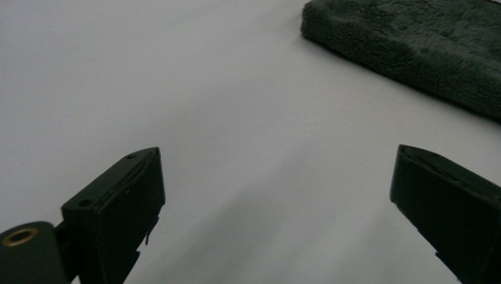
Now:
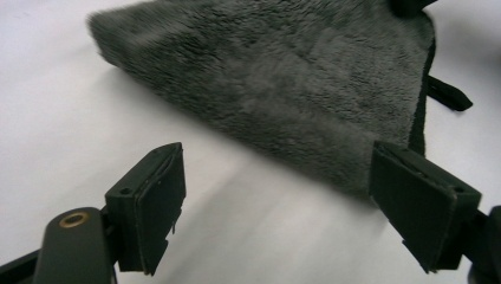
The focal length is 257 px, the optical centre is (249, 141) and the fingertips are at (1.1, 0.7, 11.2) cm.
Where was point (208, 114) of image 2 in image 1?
[385, 64]
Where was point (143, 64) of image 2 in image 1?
[340, 33]
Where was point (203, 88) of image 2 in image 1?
[382, 47]
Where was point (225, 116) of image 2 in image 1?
[397, 66]
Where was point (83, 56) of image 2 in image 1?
[279, 31]
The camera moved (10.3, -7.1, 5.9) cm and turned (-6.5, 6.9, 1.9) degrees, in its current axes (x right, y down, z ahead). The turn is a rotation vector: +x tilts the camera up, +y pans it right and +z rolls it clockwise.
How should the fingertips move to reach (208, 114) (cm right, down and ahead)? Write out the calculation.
Same point in image 1: (385, 64)
Lens distortion: small
Without the rotation = (385, 64) rotated by (6.5, -6.9, -1.9) degrees = (349, 32)
Shift in x = 349 − 208 = 141 px
Pixels from centre = 349 − 249 = 100 px
Depth = (focal length × move right − pixels from centre × move ahead) ÷ shift = (257 × 10.3 − 100 × 5.9) ÷ 141 = (2647.1 − 590) ÷ 141 = 2057.1 ÷ 141 = 14.6 cm
Right of the camera = (x − centre x) × depth ÷ focal length = (208 − 249) × 14.6 ÷ 257 = -2.3 cm
Down from the camera = (y − centre y) × depth ÷ focal length = (114 − 141) × 14.6 ÷ 257 = -1.5 cm
From the fingertips = (right, down, depth) − fingertips = (-2.3, -1.5, 14.6) − (1.1, 0.7, 11.2) = (-3.4, -2.2, 3.4) cm
Between the fingers? no
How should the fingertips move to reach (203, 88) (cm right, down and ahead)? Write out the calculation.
Same point in image 1: (382, 47)
Lens distortion: small
Without the rotation = (382, 47) rotated by (6.5, -6.9, -1.9) degrees = (347, 15)
Shift in x = 347 − 203 = 144 px
Pixels from centre = 347 − 249 = 98 px
Depth = (focal length × move right − pixels from centre × move ahead) ÷ shift = (257 × 10.3 − 98 × 5.9) ÷ 144 = (2647.1 − 578.2) ÷ 144 = 2068.9 ÷ 144 = 14.4 cm
Right of the camera = (x − centre x) × depth ÷ focal length = (203 − 249) × 14.4 ÷ 257 = -2.6 cm
Down from the camera = (y − centre y) × depth ÷ focal length = (88 − 141) × 14.4 ÷ 257 = -3.0 cm
From the fingertips = (right, down, depth) − fingertips = (-2.6, -3.0, 14.4) − (1.1, 0.7, 11.2) = (-3.7, -3.7, 3.2) cm
Between the fingers? no
